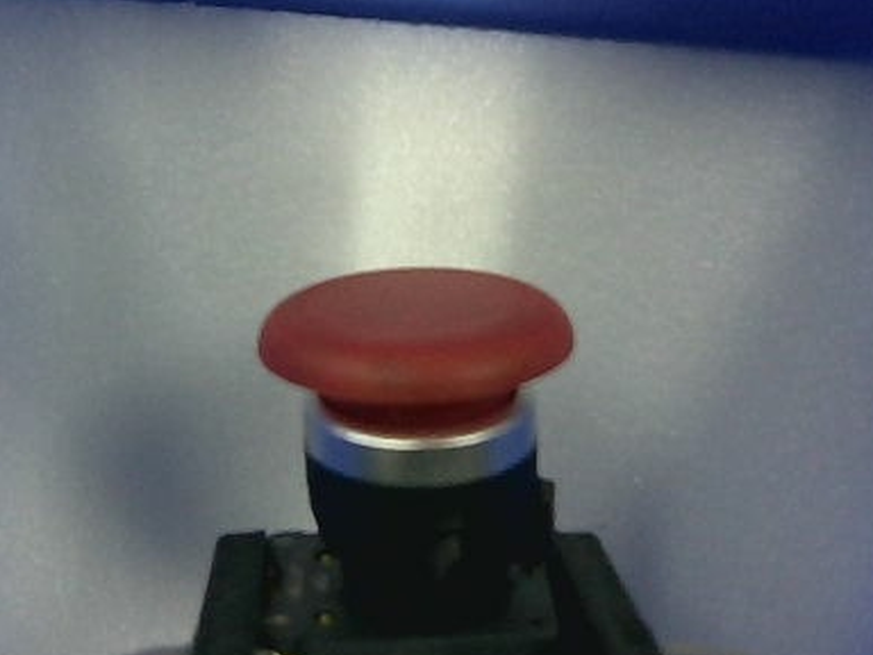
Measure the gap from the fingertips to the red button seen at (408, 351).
Approximately 48 millimetres.

